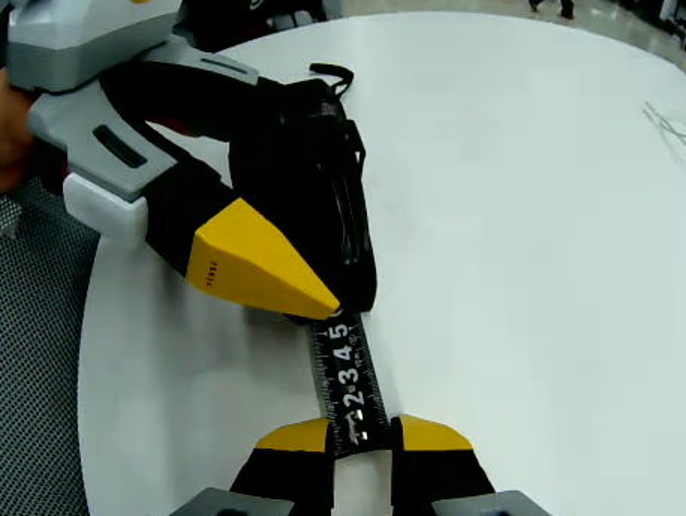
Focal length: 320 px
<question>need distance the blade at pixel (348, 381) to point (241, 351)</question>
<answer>2.4 inches</answer>
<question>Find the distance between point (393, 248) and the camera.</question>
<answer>6.3 inches</answer>
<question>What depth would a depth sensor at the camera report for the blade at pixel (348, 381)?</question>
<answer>4.5 inches</answer>
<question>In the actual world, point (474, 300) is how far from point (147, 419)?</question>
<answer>7.1 inches</answer>
